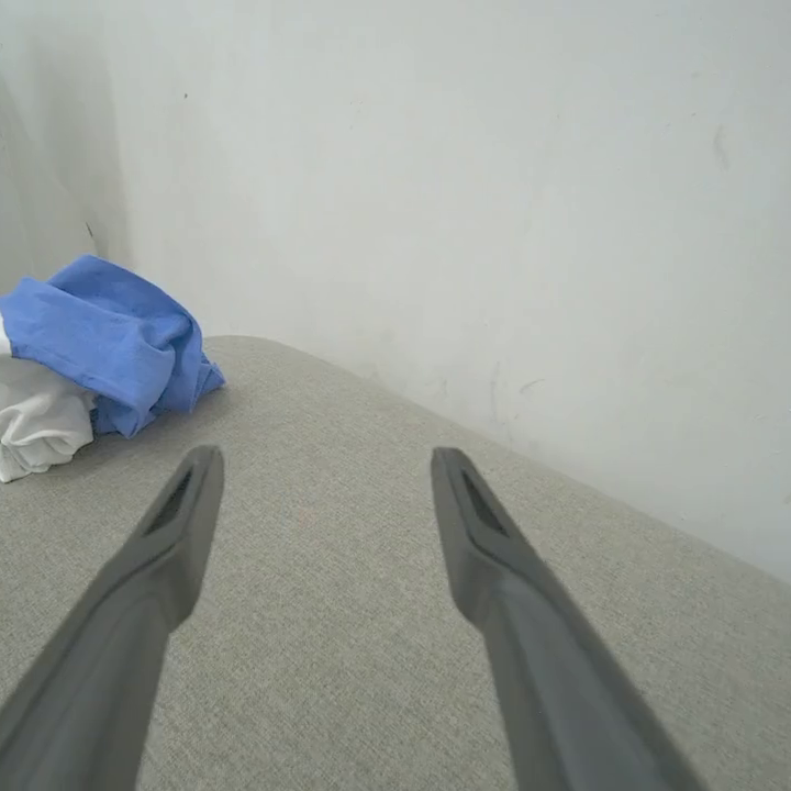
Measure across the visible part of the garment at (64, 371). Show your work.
Physical span ≈ 12.2 cm
Opposite edges: (27, 278), (91, 440)
Span in the image = √((91 - 27)² + (440 - 278)²) = 174 px
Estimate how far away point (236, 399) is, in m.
0.446
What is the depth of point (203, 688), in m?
0.228
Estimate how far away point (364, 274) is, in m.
0.635
